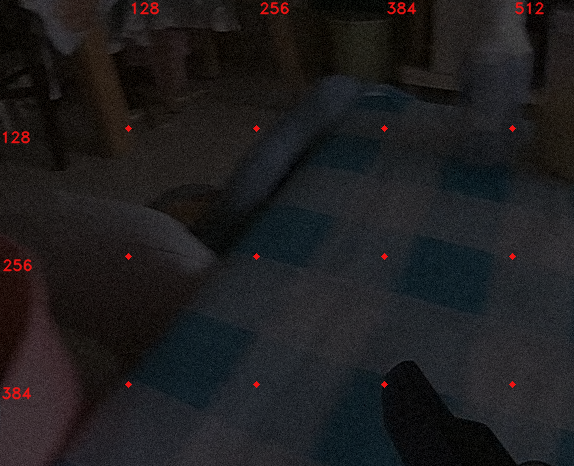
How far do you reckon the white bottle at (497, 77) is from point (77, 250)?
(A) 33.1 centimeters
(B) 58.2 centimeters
(A) 33.1 centimeters

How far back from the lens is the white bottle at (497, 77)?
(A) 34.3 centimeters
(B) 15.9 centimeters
(A) 34.3 centimeters

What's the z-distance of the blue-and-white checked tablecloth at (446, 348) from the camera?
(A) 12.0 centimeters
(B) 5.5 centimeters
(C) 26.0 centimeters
(C) 26.0 centimeters

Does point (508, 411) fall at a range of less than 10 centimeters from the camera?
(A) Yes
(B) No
(B) No

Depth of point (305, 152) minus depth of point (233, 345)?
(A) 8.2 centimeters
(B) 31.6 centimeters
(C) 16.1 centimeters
(C) 16.1 centimeters

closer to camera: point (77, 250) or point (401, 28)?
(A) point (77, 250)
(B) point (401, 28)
(A) point (77, 250)

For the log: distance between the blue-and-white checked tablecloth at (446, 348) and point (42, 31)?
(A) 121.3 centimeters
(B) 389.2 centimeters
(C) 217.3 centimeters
(A) 121.3 centimeters

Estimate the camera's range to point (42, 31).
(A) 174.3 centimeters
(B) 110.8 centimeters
(B) 110.8 centimeters

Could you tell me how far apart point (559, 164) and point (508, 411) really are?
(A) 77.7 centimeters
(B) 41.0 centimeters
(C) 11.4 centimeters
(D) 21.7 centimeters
(D) 21.7 centimeters

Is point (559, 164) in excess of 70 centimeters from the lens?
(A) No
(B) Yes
(A) No

